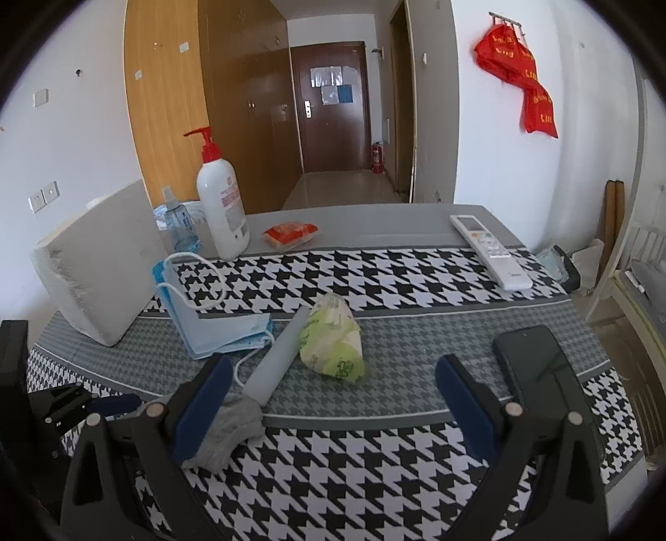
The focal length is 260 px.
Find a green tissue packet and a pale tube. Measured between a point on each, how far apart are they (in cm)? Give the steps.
Green tissue packet: pixel (333, 341), depth ~ 19.0 cm
Pale tube: pixel (279, 358), depth ~ 20.6 cm
Gap in the image plane ~ 4.9 cm
Depth gap = 20.6 - 19.0 = 1.6 cm
Distance = sqrt(gap in the image plane**2 + depth gap**2) = sqrt(4.9**2 + 1.6**2) = 5.2 cm
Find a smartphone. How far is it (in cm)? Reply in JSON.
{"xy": [541, 370], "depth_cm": 15.8}
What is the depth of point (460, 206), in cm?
45.7
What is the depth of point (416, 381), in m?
0.19
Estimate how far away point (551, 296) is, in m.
0.24
